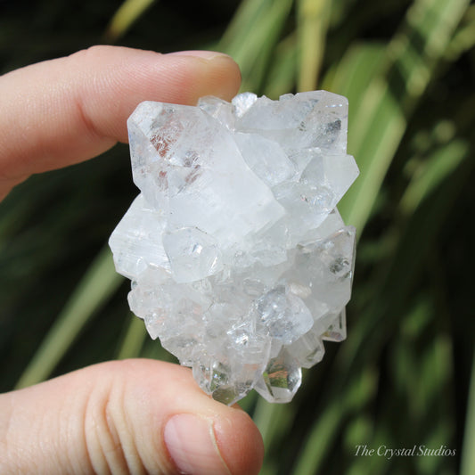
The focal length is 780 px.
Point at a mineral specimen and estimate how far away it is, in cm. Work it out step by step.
Pixel: (241, 235)
Edge pixels: (238, 96), (243, 396)
Span in pixels = √((243 - 238)² + (396 - 96)²) = 300 px
Real span ≈ 5.6 cm
Distance from the camera = focal length · real span / span in pixels = 780 · 5.6 / 300 = 14.6 cm
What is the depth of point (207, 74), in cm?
17.3
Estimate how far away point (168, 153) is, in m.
0.14
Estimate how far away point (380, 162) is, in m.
0.19
